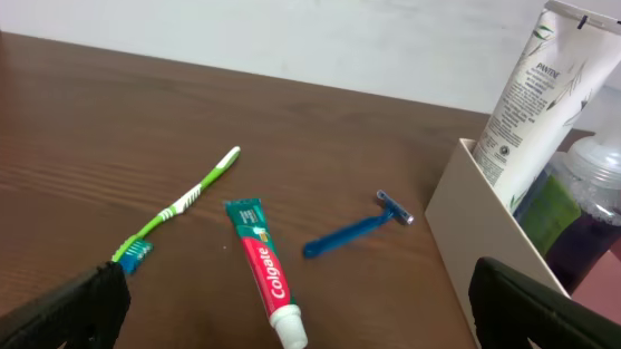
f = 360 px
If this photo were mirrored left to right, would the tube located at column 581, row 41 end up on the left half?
Yes.
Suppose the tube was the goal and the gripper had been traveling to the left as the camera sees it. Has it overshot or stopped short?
Overshot.
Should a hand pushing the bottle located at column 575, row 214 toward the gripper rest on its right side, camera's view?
Yes.
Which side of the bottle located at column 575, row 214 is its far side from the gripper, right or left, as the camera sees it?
Right.
